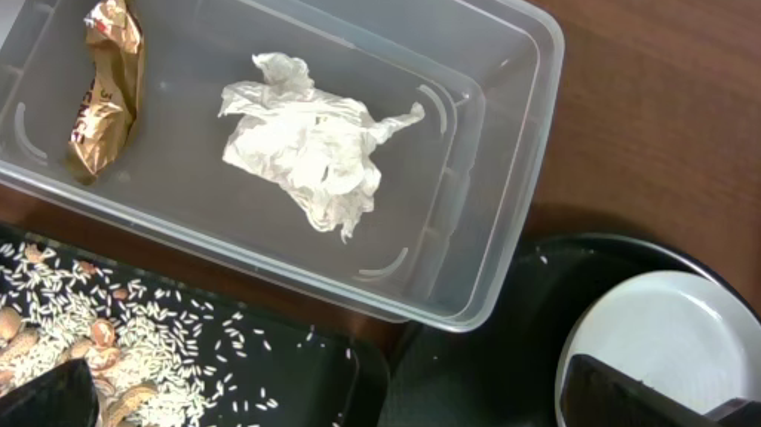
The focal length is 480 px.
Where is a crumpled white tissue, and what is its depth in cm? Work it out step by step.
Position in the image: (303, 153)
Edge pixels: (225, 89), (380, 173)
Span in pixels = sqrt((380 - 225)^2 + (173 - 89)^2) = 176 px
Real span ≈ 11.1 cm
Distance from the camera = focal length * real span / span in pixels = 480 * 11.1 / 176 = 30.3 cm
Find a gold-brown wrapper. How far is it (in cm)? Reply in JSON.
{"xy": [103, 86], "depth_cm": 29.2}
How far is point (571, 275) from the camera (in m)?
0.37
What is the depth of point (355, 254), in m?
0.34
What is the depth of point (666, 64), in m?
0.41
